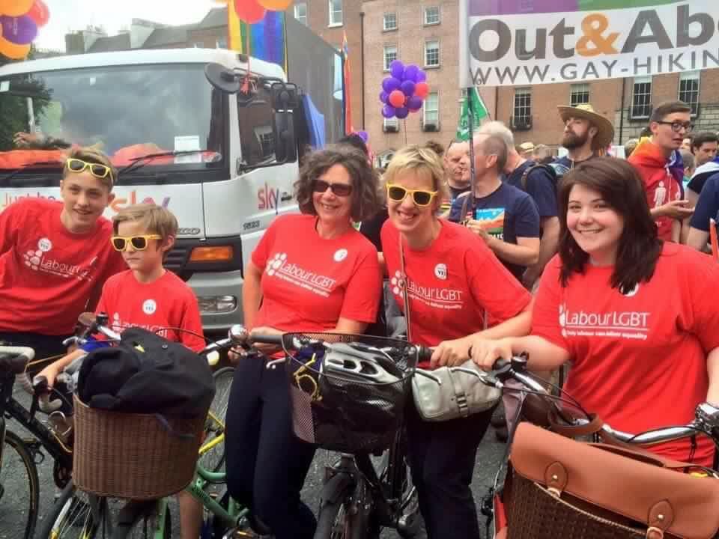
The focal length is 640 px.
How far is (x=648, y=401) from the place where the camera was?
1.98m

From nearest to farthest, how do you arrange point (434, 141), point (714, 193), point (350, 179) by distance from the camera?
point (350, 179) < point (714, 193) < point (434, 141)

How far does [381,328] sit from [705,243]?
2.42 meters

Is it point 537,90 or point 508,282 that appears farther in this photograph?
point 537,90

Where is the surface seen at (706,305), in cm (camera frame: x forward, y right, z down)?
(190, 102, 10)

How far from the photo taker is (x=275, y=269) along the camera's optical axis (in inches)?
104

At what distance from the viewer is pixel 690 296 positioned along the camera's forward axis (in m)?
1.92

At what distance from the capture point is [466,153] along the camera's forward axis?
5090 mm

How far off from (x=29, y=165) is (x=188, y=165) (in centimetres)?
137

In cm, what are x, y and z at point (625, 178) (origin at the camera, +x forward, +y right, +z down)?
(202, 84, -29)

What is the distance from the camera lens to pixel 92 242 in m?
3.15

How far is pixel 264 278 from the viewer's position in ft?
8.88

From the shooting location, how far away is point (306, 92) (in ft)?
29.1

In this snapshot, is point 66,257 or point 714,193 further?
point 714,193

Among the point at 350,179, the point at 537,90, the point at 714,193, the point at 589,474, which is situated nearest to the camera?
the point at 589,474

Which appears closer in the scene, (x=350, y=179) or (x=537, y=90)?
(x=350, y=179)

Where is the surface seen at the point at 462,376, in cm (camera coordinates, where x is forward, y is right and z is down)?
(208, 33, 35)

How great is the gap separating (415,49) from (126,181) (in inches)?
1455

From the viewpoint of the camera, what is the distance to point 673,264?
197 cm

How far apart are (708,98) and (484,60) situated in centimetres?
3425

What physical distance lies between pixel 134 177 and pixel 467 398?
13.0ft

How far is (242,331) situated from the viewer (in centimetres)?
221

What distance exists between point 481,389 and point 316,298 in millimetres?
762
